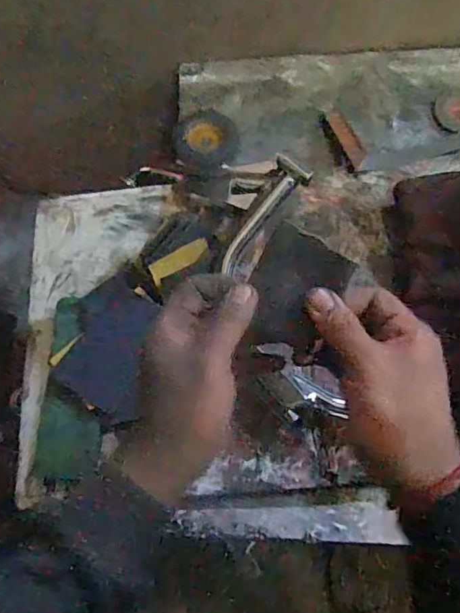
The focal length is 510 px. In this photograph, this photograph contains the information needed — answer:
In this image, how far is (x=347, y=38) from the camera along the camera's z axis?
671mm

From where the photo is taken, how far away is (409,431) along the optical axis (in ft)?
0.909

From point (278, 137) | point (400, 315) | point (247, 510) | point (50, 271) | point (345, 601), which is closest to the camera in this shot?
point (400, 315)

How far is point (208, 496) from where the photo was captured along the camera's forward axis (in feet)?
1.608

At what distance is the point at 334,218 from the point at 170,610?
429 millimetres

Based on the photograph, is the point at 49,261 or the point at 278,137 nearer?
the point at 49,261

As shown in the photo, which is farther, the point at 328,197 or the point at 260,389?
the point at 328,197

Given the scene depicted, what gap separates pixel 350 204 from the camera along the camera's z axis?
0.586 metres

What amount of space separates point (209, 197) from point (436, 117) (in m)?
0.315

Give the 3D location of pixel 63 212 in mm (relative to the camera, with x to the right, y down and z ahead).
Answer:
(-200, -113, 614)

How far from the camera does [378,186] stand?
0.588 meters

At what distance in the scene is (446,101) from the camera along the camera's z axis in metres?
0.655

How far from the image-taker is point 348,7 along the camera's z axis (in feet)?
2.113

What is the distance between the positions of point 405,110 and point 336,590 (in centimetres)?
56.5

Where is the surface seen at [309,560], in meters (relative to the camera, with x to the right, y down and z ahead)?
(0.073, 0.233, 0.468)

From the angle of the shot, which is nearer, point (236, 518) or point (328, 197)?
point (236, 518)

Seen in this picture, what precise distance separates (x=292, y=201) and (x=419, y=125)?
21.4cm

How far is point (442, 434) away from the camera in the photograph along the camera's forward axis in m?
0.285

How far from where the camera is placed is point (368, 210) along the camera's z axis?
58.0 centimetres

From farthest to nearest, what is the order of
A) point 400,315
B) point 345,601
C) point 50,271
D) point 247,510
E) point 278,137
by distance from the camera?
1. point 278,137
2. point 50,271
3. point 247,510
4. point 345,601
5. point 400,315

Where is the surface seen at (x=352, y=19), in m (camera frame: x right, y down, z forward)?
(0.159, -0.372, 0.655)

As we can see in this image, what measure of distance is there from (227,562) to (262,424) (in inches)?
5.05

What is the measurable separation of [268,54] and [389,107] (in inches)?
6.97
